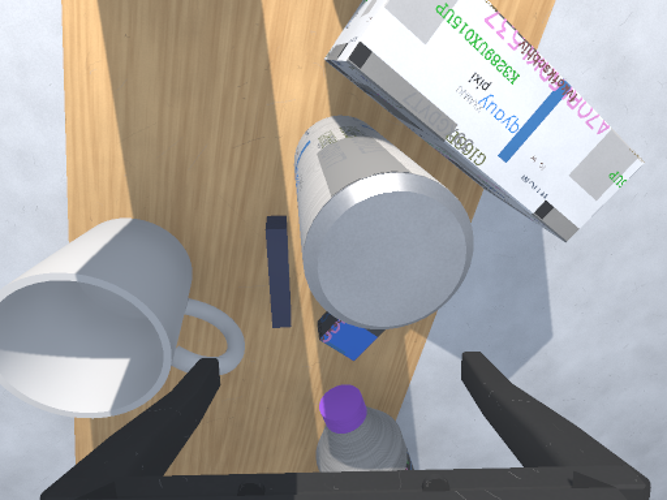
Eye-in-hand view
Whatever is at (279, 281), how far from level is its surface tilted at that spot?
Approximately 0 deg.
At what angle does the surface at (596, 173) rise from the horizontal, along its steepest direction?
Approximately 0 deg.
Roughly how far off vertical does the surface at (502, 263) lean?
Approximately 90 deg.
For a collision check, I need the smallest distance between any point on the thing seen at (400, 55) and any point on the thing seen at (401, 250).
Approximately 0.5 in.
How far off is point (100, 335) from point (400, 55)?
Approximately 8.8 in.
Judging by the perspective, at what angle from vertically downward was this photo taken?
Approximately 26 deg.
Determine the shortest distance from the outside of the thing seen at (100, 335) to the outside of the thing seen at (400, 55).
Approximately 5.1 in.
